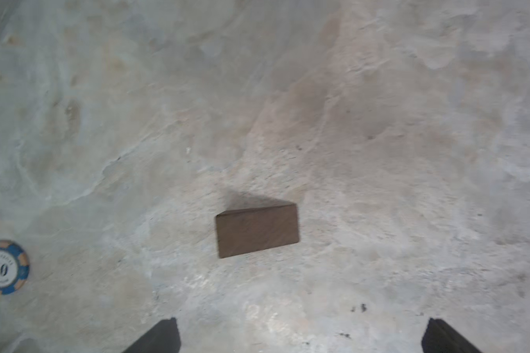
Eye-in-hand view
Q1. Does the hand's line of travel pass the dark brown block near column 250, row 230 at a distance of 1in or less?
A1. No

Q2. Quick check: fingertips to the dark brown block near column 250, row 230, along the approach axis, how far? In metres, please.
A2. About 0.102m, forward only.

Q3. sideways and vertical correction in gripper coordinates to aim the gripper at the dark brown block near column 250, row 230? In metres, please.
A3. It's 0.037m to the left and 0.031m down.

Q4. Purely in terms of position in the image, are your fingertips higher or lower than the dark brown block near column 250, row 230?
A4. The fingertips are lower in the image.

